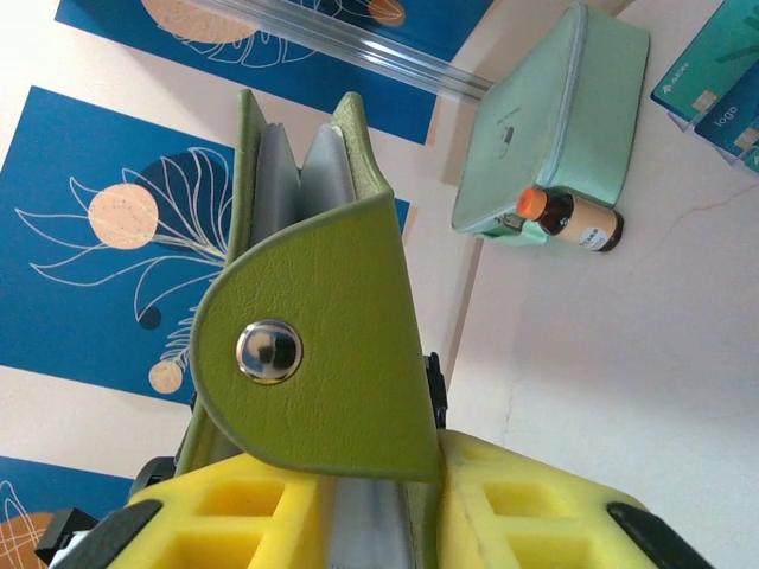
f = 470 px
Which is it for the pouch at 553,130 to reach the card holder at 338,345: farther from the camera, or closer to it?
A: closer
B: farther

A

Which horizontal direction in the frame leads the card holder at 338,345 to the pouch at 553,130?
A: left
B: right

B

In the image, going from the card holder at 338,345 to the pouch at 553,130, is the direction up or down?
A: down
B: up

B

